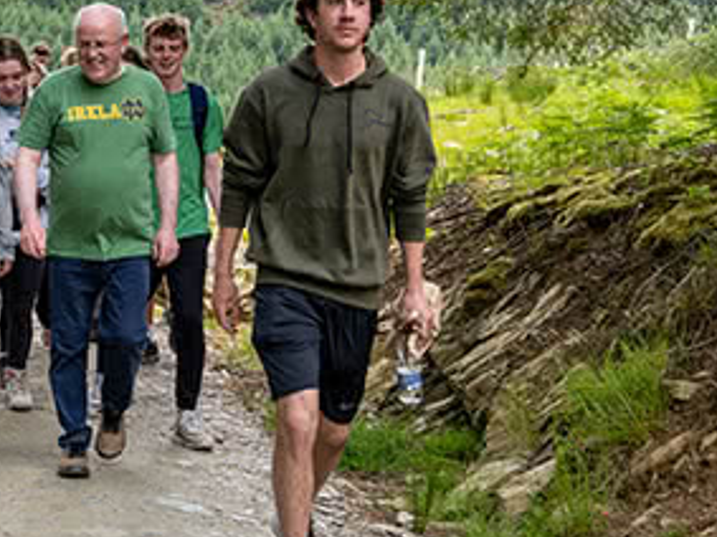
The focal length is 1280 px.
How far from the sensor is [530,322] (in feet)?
23.8

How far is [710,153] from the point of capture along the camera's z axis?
7668 mm

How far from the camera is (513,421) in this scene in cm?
656

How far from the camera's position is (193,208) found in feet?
22.2

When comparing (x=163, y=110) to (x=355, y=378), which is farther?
(x=163, y=110)

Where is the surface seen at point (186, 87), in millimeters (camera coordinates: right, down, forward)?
(-943, -993, 6976)

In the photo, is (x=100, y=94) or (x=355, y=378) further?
(x=100, y=94)

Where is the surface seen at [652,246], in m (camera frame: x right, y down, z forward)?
(1.43, -0.13, 6.83)

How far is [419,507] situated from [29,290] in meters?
2.55

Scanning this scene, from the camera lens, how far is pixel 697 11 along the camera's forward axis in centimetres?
712

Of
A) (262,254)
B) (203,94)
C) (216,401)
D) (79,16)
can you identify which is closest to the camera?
(262,254)

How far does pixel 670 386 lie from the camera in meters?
5.82

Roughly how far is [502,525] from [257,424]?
2.32 metres

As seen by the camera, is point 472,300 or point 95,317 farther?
point 472,300

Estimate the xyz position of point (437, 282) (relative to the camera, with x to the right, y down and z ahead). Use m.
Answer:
(0.49, 0.08, 8.80)

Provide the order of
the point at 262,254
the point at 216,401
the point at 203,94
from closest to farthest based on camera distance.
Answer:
the point at 262,254
the point at 203,94
the point at 216,401

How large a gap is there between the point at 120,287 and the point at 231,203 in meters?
1.48

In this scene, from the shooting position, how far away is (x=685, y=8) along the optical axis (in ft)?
23.1

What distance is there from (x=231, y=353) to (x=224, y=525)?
173 inches

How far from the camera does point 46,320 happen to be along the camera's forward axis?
8123mm

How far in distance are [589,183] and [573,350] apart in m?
1.85

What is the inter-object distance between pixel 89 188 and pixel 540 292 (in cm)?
289

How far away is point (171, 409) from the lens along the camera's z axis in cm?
783
